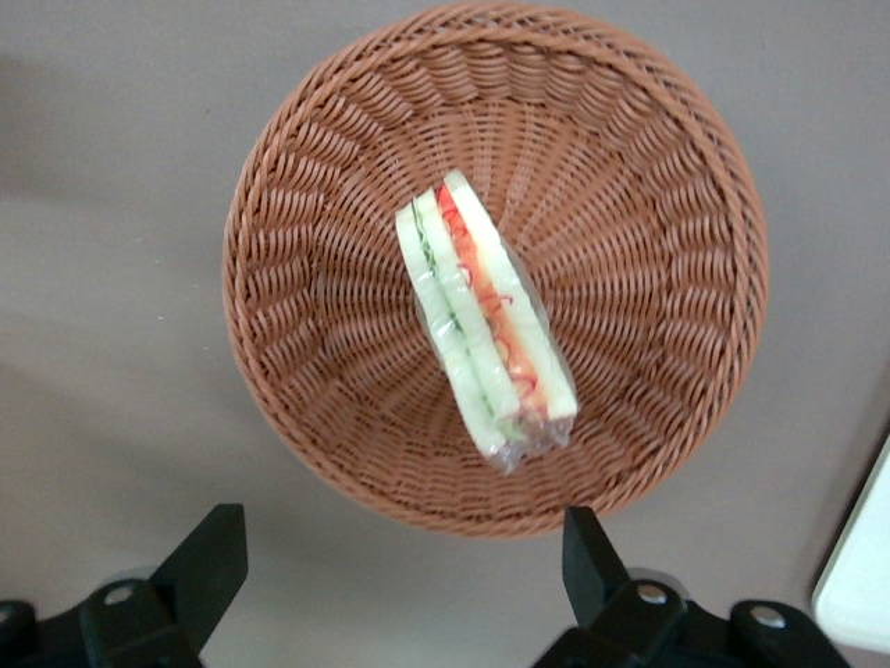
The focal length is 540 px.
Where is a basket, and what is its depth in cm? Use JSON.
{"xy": [334, 181], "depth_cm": 32.0}
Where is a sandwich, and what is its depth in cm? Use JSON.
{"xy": [483, 327], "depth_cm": 25.1}
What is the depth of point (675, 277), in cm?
32.0
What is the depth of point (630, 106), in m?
0.274
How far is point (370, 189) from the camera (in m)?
0.320
